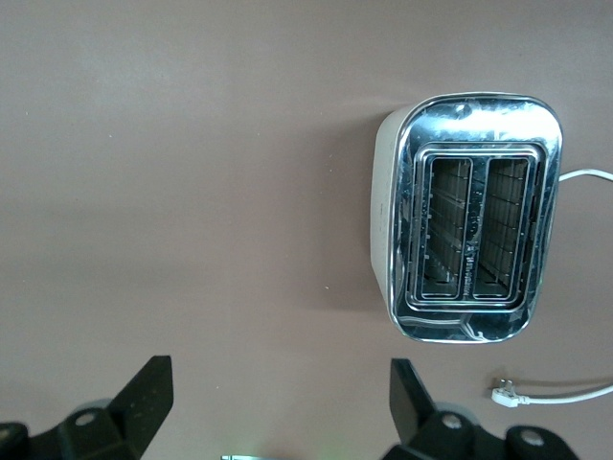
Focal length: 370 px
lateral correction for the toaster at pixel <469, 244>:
Right
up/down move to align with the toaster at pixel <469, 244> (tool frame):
Up 24 mm
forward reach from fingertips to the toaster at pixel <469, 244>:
200 mm
